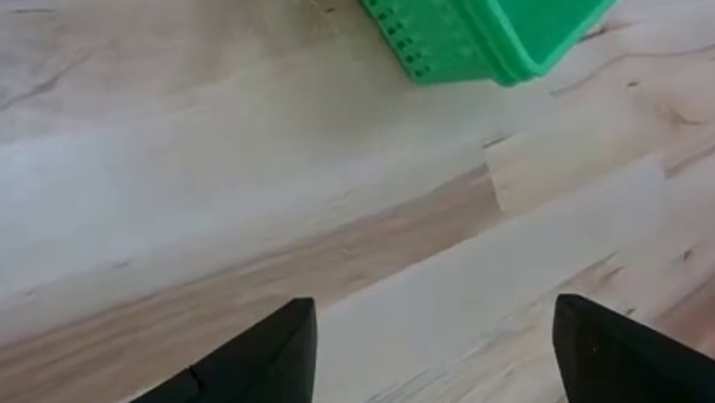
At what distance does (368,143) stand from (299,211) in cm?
4.5

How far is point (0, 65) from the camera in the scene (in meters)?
0.18

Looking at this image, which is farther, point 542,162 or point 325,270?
point 542,162

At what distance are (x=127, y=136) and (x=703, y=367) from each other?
7.17 inches

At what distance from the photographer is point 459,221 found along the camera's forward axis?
26.5 cm

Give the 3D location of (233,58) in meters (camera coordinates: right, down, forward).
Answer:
(-0.047, -0.054, 0.219)

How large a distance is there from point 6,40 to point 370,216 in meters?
0.14

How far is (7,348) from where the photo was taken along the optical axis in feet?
0.56

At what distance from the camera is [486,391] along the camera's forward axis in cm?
26.2

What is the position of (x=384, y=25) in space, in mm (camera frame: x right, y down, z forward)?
(12, -76, 244)

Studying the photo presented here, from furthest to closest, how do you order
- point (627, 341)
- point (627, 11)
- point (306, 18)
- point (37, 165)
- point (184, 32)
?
1. point (627, 11)
2. point (306, 18)
3. point (184, 32)
4. point (37, 165)
5. point (627, 341)

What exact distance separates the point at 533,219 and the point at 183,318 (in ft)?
0.60

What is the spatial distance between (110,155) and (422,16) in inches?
4.93

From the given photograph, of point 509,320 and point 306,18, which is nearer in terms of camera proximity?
point 306,18

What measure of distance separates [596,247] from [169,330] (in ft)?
0.77

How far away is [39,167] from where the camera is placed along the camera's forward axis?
0.598 feet

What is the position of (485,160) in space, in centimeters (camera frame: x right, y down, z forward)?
(6.4, -2.0, 27.8)

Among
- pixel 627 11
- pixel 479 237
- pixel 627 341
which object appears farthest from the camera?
pixel 627 11

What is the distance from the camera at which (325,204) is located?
0.758ft

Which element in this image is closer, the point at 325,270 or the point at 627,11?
the point at 325,270

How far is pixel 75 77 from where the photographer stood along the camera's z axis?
0.19 metres

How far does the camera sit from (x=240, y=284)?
8.26 inches

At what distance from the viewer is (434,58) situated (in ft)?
0.77
